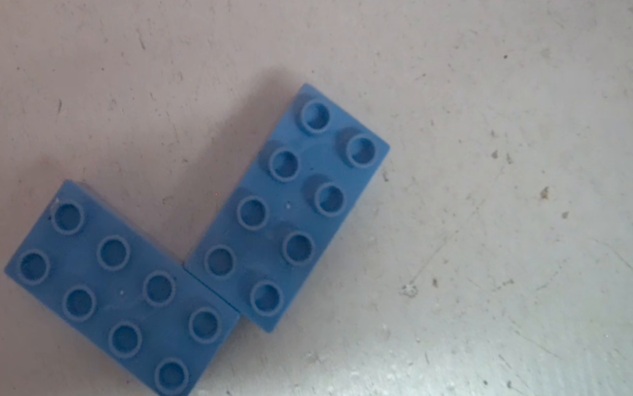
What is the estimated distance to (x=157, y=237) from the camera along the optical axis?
15.5 cm

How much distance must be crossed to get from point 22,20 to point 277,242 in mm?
109

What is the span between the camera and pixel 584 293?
19.1 cm

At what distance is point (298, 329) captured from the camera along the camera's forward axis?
0.546ft

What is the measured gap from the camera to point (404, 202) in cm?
17.6

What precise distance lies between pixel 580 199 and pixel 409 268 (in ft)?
0.20

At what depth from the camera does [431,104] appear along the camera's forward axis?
180mm

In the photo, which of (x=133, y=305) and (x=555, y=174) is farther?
(x=555, y=174)

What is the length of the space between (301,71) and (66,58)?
79 millimetres

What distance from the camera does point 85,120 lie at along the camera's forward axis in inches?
5.88

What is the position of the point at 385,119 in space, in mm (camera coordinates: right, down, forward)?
(21, -25, 176)

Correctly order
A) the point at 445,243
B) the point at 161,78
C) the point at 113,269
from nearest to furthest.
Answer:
the point at 113,269
the point at 161,78
the point at 445,243

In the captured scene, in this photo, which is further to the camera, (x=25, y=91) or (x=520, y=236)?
(x=520, y=236)

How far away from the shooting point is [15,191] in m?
0.14

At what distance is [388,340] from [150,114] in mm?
105

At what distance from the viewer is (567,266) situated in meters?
0.19

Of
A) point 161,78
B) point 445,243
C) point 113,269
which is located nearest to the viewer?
point 113,269

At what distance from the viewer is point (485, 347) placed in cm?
18.2

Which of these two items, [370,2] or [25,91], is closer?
[25,91]

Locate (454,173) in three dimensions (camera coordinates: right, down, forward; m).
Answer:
(0.043, -0.008, 0.181)

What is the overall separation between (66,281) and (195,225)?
0.145ft

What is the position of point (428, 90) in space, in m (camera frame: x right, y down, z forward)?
(0.035, -0.034, 0.180)

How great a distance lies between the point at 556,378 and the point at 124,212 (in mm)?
151
